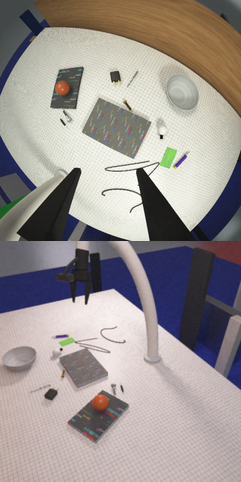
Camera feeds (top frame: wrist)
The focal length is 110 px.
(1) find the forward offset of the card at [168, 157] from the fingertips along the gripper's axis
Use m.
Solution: The card at [168, 157]: 0.250m.
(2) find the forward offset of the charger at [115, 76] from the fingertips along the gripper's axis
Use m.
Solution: The charger at [115, 76]: 0.369m.
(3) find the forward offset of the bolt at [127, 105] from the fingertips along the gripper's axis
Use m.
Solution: The bolt at [127, 105]: 0.334m.
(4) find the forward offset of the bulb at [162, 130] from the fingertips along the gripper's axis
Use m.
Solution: The bulb at [162, 130]: 0.262m.
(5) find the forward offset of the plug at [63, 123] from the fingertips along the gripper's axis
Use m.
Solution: The plug at [63, 123]: 0.335m.
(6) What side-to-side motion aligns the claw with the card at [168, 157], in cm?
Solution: 22.6cm right.
